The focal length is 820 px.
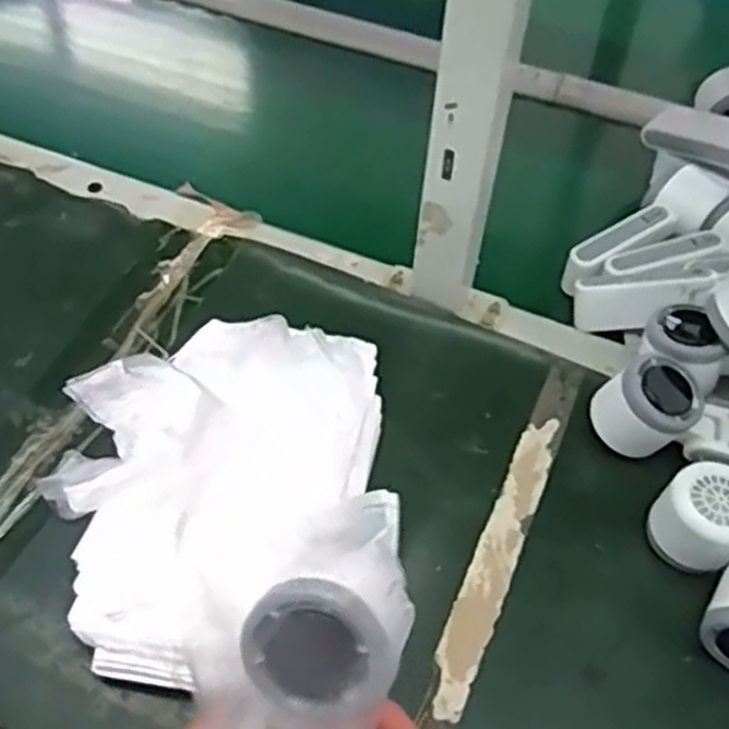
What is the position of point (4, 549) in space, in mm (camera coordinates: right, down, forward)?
(-232, 120, 517)

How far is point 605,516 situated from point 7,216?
1.778ft

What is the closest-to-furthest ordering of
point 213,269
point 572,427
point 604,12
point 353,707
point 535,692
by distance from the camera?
point 353,707, point 535,692, point 572,427, point 213,269, point 604,12

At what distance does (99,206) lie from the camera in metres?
0.729

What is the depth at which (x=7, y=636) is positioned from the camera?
1.562 ft

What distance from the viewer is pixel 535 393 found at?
612 mm

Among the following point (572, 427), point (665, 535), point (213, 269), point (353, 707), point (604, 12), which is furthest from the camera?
point (604, 12)

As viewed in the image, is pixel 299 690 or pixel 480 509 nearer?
pixel 299 690

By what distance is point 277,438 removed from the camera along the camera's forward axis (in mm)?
513

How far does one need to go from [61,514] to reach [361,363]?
22.6 centimetres

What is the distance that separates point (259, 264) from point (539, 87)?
39.2 centimetres

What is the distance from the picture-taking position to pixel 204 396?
49.9 centimetres

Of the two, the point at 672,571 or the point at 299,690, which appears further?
the point at 672,571

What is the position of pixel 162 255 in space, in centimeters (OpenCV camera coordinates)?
(-17.0, -9.0, 69.3)

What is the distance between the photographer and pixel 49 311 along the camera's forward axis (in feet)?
2.146

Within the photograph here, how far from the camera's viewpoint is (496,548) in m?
0.534

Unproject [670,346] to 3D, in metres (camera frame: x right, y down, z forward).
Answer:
(0.216, -0.011, 0.588)

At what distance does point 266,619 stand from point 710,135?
61.3cm

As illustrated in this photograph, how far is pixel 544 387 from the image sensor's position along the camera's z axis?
615mm

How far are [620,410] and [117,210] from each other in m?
0.454

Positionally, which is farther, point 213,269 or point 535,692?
point 213,269

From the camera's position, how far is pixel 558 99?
2.872 ft

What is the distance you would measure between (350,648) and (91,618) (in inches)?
8.51
